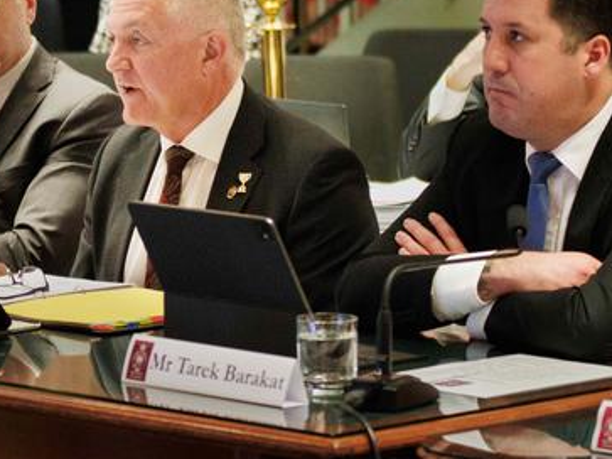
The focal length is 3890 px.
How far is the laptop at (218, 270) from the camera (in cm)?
477.0
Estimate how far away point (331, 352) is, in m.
4.505
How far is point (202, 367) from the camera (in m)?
4.551
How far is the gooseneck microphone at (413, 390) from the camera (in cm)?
449.1
